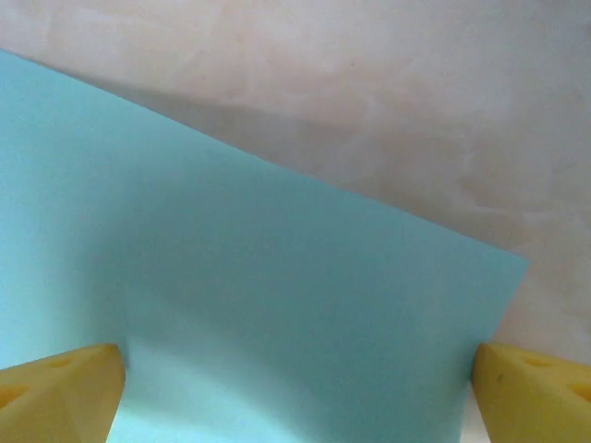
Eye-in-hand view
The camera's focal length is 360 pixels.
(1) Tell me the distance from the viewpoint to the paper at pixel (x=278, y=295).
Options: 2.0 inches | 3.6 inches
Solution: 3.6 inches
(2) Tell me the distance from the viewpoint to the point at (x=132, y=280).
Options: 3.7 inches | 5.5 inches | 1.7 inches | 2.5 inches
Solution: 3.7 inches
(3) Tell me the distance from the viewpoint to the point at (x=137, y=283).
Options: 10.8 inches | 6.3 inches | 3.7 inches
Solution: 3.7 inches
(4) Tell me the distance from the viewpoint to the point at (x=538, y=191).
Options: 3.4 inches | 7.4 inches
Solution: 3.4 inches
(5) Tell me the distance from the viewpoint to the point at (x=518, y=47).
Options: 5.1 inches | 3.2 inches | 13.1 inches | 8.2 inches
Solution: 3.2 inches
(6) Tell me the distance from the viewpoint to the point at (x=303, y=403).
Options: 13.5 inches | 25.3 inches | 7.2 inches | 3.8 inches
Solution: 3.8 inches
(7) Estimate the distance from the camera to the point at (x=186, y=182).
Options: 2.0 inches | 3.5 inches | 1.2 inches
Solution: 3.5 inches
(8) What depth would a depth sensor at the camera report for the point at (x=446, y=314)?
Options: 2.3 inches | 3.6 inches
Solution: 3.6 inches
